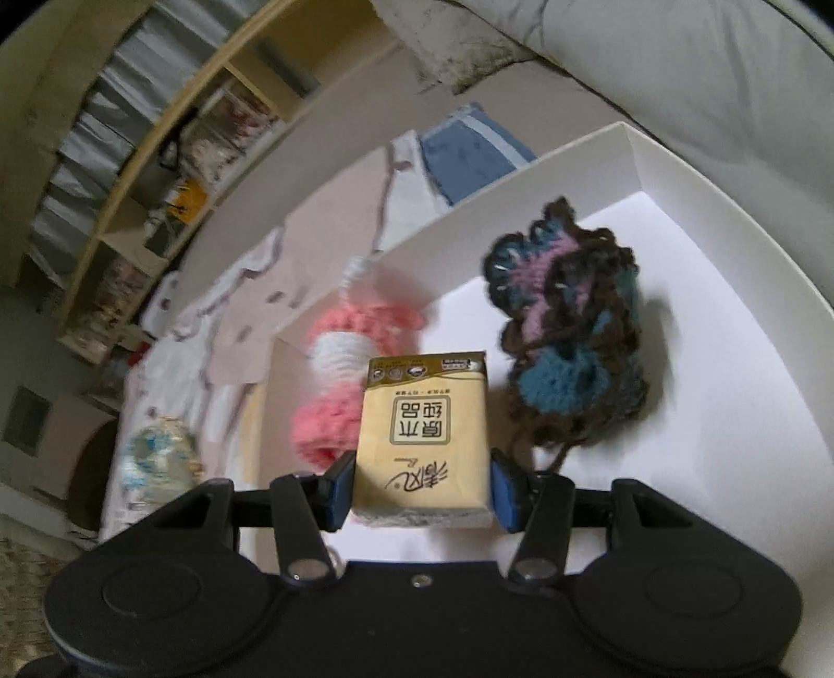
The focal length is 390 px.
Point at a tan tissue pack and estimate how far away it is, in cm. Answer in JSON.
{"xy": [424, 450], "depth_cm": 13.0}
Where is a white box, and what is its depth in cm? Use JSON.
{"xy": [734, 436], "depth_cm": 11.8}
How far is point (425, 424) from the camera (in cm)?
13.6
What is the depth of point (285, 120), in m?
0.813
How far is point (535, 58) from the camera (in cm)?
40.4
